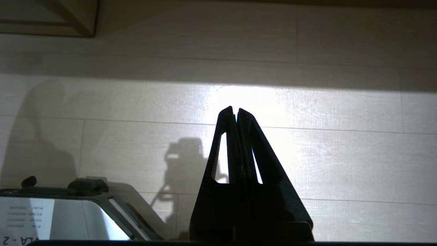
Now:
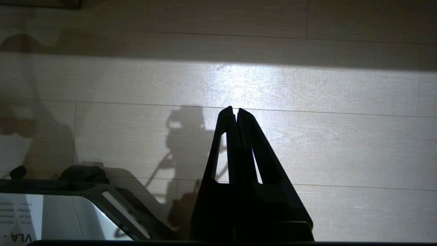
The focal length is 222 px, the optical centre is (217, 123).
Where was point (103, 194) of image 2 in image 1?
[110, 200]
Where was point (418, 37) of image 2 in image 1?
[396, 62]
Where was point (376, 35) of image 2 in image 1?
[359, 59]
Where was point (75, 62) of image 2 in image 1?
[86, 83]
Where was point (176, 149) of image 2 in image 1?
[177, 164]
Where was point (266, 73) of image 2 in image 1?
[261, 93]
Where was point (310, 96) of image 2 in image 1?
[303, 114]
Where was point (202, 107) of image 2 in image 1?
[202, 125]
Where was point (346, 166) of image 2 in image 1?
[340, 180]
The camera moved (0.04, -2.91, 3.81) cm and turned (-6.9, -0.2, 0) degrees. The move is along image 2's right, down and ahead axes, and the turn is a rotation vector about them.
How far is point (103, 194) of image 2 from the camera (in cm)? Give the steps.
In image 1: (110, 200)
Lens distortion: small
With the camera's turn undone = (110, 200) rotated by (6.9, 0.2, 0) degrees = (114, 171)
Disparity in y = 171 − 194 = -23 px
Pixels from centre = 171 − 123 = 48 px
Depth = (focal length × move down − pixels from centre × move ahead) ÷ disparity = (222 × (-2.91) − 48 × 3.81) ÷ (-23) = (-646.02 − 182.88) ÷ (-23) = -828.9 ÷ (-23) = 36.0 cm
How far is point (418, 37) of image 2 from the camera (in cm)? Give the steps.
In image 1: (396, 62)
Lens distortion: too large to triangulate
Depth by eye ≈ 56.7 cm
